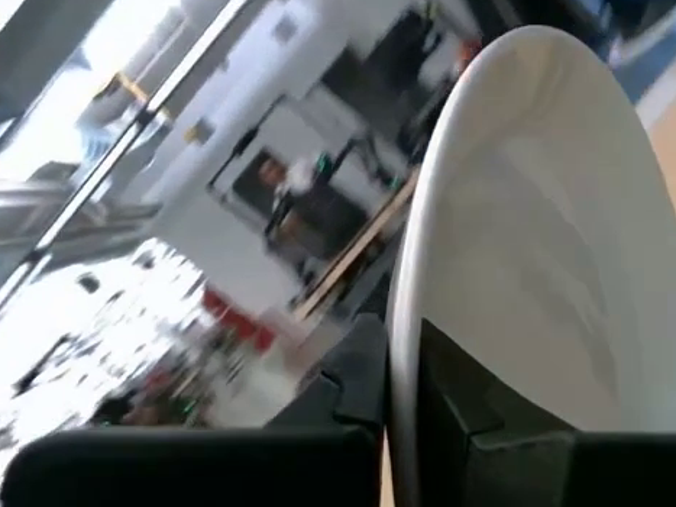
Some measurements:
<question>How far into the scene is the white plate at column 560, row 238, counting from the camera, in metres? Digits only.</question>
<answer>0.173</answer>
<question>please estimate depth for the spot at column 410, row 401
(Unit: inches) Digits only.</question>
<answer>3.1</answer>
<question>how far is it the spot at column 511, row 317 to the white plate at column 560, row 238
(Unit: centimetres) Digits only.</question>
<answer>4.4</answer>
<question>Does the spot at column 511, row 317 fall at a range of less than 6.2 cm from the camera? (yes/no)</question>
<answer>No</answer>
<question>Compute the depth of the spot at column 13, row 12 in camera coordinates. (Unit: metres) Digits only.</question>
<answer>3.060</answer>
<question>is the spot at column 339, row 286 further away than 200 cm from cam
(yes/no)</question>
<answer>Yes</answer>
